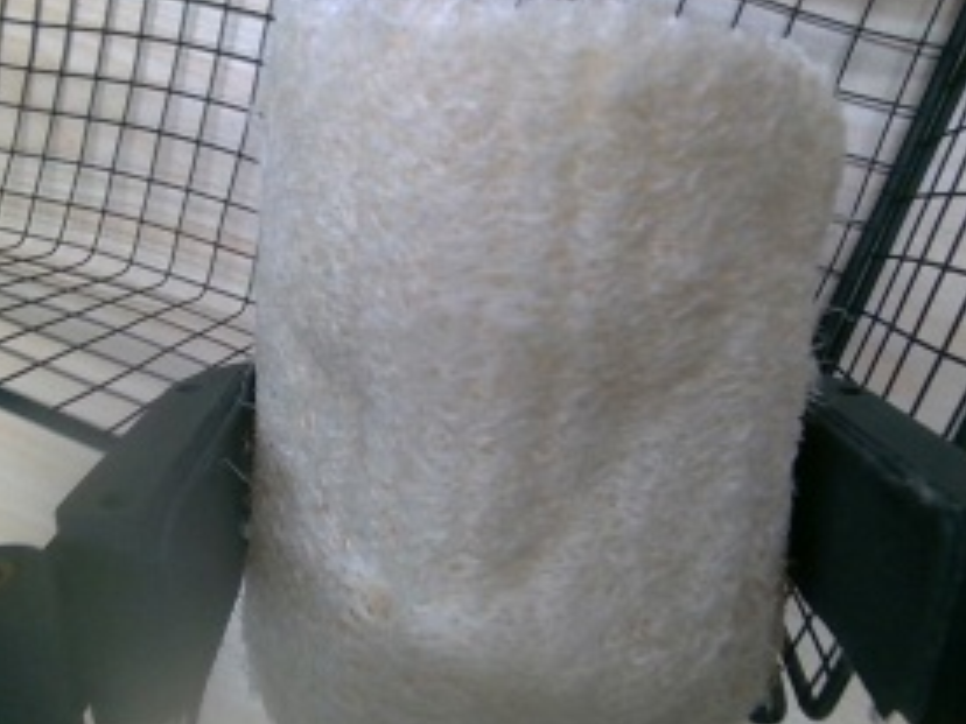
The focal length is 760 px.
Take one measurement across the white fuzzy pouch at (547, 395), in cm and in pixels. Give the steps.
Physical size ≈ 5.5 cm
Edges: (260, 385), (802, 404)
Size in the image = √((802 - 260)² + (404 - 385)²) = 542 px
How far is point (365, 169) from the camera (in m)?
0.07
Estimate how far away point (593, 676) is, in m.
0.07
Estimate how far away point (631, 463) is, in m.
0.07
